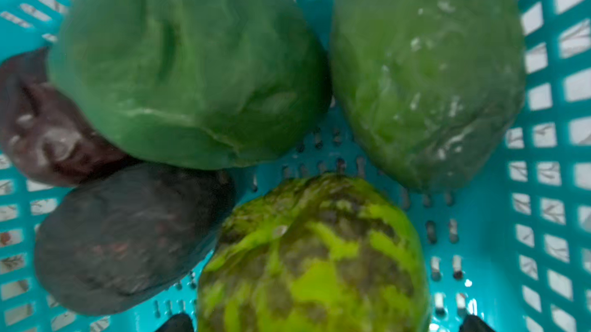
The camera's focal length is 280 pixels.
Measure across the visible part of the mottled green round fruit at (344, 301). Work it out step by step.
Real size ≈ 6.9 cm
Edges: (196, 301), (429, 301)
Apparent size = 429 - 196 = 233 px
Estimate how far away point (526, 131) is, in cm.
10.5
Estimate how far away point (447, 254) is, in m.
0.12
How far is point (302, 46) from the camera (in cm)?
9.4
